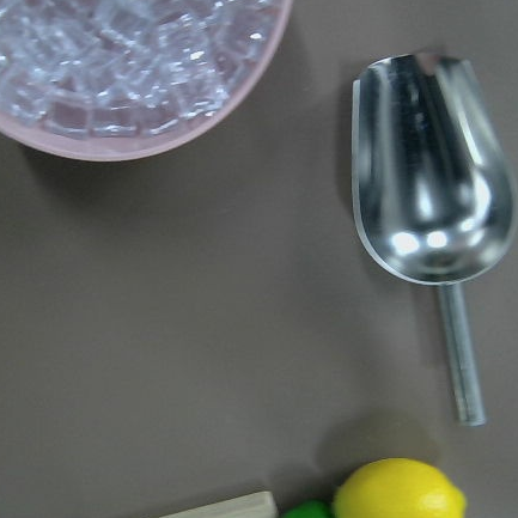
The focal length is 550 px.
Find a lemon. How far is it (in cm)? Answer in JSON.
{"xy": [394, 499], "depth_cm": 37.8}
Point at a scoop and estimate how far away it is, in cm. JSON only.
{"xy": [434, 188], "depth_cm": 35.9}
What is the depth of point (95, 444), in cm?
43.3
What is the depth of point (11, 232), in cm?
40.1
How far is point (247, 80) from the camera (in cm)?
29.1
